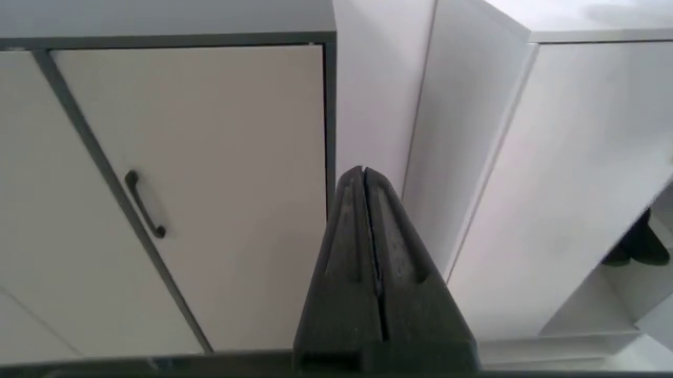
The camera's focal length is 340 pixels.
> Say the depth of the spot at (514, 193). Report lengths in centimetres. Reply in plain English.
I'd say 49 cm.
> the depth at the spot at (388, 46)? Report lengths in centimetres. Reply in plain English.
63 cm.
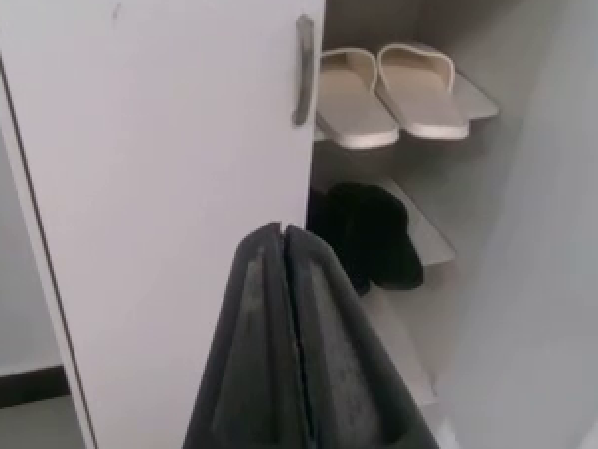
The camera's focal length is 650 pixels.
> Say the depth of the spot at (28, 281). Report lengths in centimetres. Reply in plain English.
I'd say 97 cm.
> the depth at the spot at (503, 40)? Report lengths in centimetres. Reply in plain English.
80 cm.
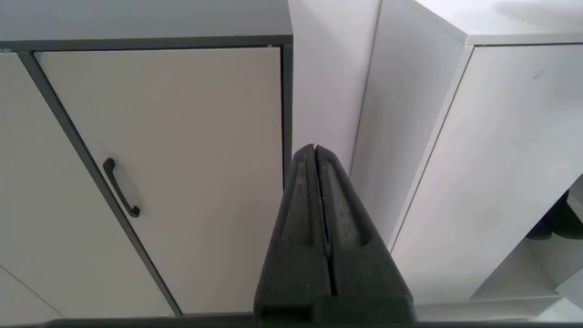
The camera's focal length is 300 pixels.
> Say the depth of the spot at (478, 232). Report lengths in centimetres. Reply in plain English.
I'd say 59 cm.
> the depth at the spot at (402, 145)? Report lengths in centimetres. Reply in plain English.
51 cm.
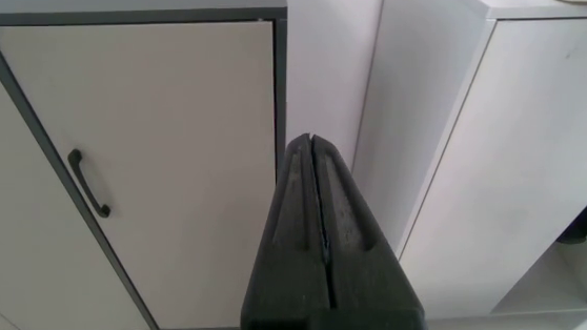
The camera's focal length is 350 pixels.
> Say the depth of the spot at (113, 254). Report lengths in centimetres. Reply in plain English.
I'd say 54 cm.
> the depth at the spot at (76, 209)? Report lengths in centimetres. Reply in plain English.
47 cm.
